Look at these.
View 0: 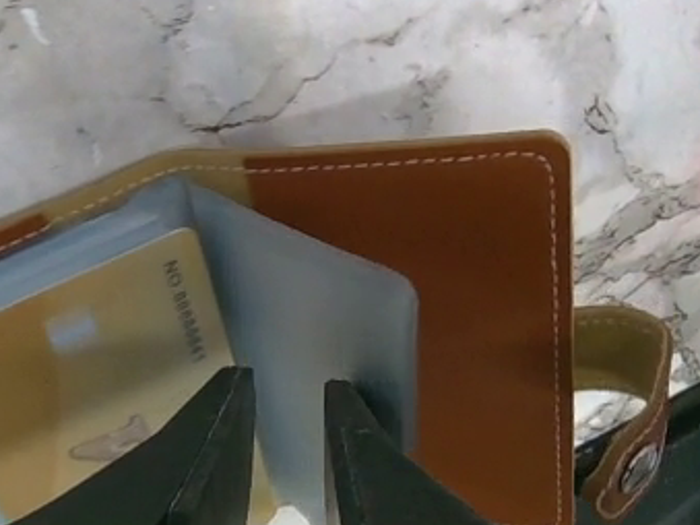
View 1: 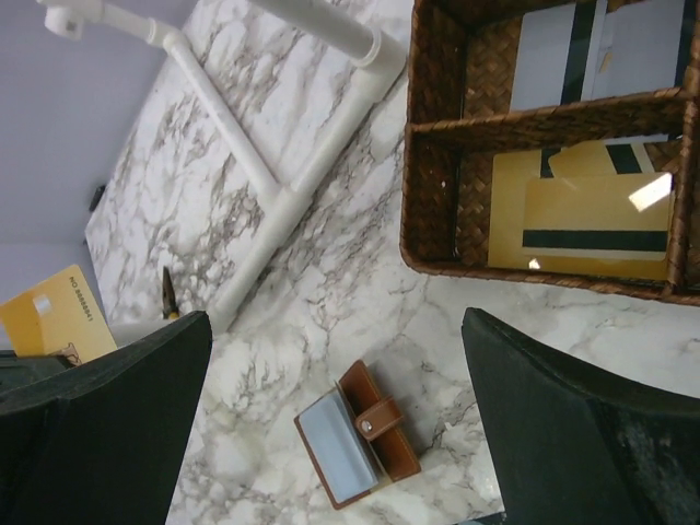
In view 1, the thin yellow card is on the left.
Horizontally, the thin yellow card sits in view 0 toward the left.
